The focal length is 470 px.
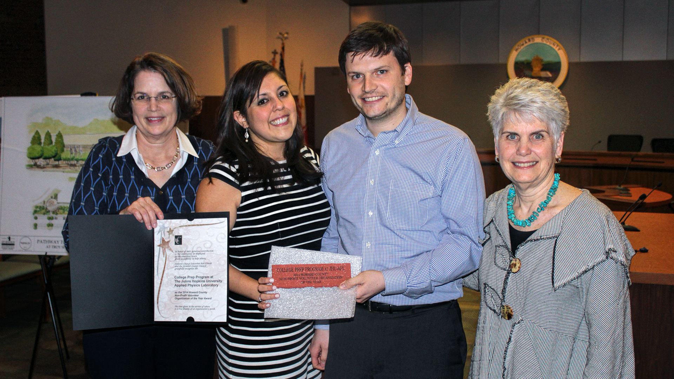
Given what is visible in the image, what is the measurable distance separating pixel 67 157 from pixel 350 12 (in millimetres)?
8019

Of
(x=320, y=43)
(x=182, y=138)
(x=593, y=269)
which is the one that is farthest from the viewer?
(x=320, y=43)

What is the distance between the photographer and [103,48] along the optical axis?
662 cm

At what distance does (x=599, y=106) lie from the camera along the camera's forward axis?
27.8 ft

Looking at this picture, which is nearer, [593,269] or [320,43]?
[593,269]

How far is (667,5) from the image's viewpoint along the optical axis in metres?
8.16

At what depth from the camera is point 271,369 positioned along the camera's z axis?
5.47 feet

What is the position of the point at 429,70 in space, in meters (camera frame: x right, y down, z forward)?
(1.84, -2.37, 9.26)

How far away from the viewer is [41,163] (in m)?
2.77

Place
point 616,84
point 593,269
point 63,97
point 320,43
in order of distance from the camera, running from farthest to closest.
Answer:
point 320,43 > point 616,84 > point 63,97 > point 593,269

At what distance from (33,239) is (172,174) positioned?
150cm

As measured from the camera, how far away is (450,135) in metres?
1.68

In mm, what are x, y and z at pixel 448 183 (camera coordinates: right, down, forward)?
(395, -20, 1646)

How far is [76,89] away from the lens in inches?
253

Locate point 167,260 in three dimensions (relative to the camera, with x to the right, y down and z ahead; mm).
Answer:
(-571, 240, 1573)

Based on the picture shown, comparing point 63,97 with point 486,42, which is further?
point 486,42

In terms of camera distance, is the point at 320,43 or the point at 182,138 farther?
the point at 320,43

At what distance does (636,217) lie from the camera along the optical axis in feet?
11.0

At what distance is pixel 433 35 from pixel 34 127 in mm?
8059

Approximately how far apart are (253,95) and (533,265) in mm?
1097

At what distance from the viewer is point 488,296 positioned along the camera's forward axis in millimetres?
1538

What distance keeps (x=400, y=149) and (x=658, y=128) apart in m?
8.53

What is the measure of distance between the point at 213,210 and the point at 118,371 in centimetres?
73
